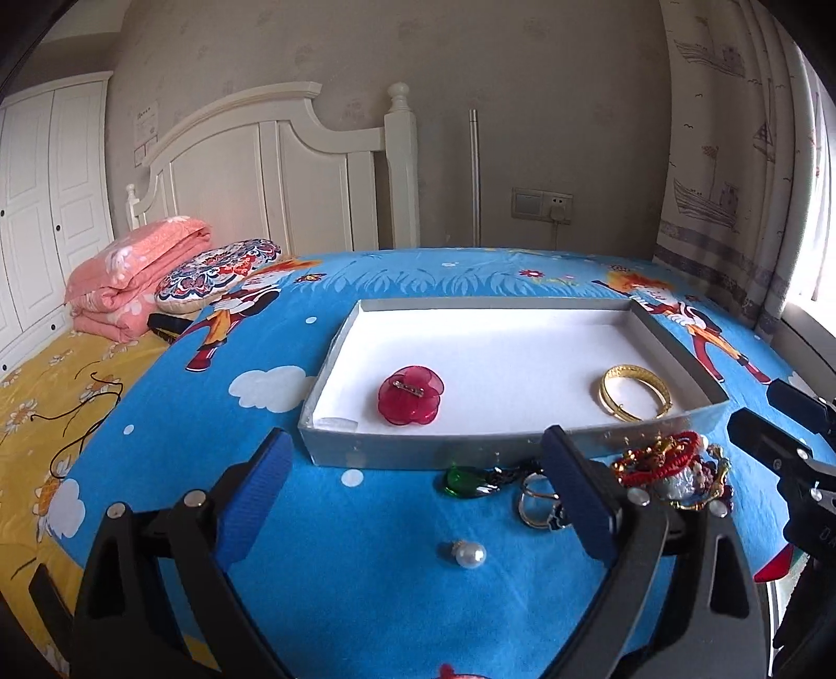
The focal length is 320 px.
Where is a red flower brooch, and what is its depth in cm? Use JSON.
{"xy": [411, 395], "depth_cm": 19.9}
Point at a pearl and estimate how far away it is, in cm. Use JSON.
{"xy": [471, 554], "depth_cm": 12.0}
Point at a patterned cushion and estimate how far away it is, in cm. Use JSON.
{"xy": [220, 274], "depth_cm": 62.8}
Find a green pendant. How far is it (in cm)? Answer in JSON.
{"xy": [465, 481], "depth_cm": 16.1}
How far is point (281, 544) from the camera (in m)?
0.13
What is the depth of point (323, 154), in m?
0.82
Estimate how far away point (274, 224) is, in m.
0.97
